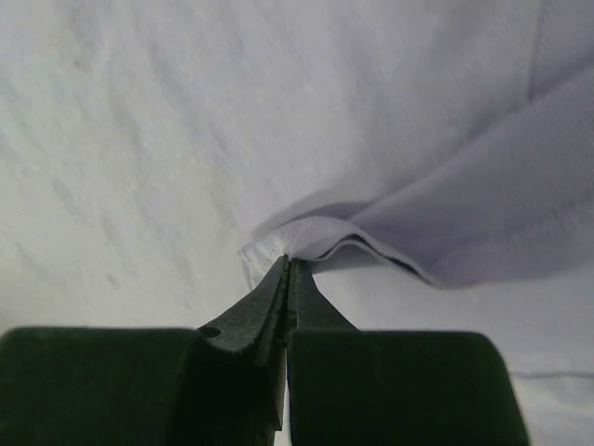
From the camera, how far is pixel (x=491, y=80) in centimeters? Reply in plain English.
Depth: 11.5 cm.
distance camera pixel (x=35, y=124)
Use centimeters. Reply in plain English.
19.8 cm, roughly.
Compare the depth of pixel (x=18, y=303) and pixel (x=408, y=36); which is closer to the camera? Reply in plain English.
The nearer one is pixel (x=408, y=36).
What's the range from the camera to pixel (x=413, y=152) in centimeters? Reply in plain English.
It's roughly 13.4 cm from the lens.
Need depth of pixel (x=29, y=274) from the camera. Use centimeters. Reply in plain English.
27.2 cm or so.
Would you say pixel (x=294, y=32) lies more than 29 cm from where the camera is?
No.
